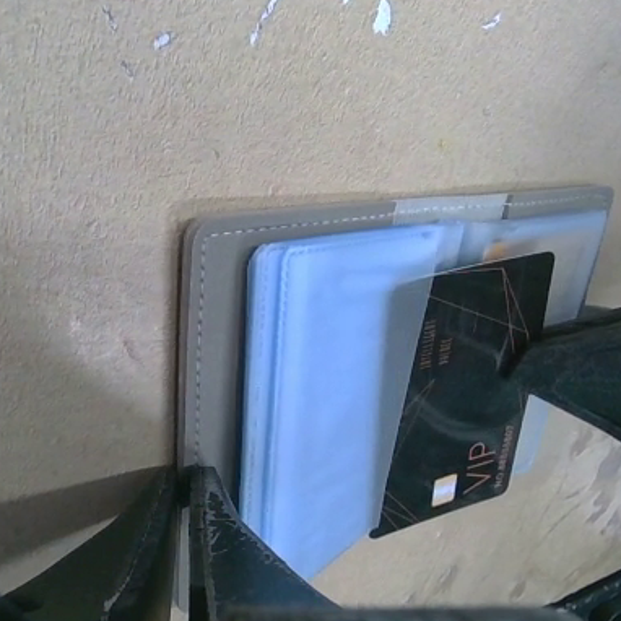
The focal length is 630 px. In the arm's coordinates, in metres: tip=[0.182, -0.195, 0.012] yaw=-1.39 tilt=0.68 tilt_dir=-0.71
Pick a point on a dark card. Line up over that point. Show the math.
Dark card: at (486, 311)
Where the gripper would land: (173, 471)
Offset right in the image ≈ 0.092 m
Offset up in the image ≈ 0.028 m
Image right, in the arm's axes = (cos(yaw), sin(yaw)) = (cos(-1.39), sin(-1.39)) = (0.180, -0.984)
Image up, in the arm's axes = (-sin(yaw), cos(yaw)) = (0.984, 0.180)
Move = offset right * image right + offset up * image up = 0.092 * (0.180, -0.984) + 0.028 * (0.984, 0.180) = (0.044, -0.085) m
New position = tip + move = (0.182, -0.195) + (0.044, -0.085) = (0.226, -0.280) m
Length of the move = sqrt(0.044^2 + (-0.085)^2) = 0.096 m
Already lined up (within 0.02 m)? 0.096 >= 0.02, so no
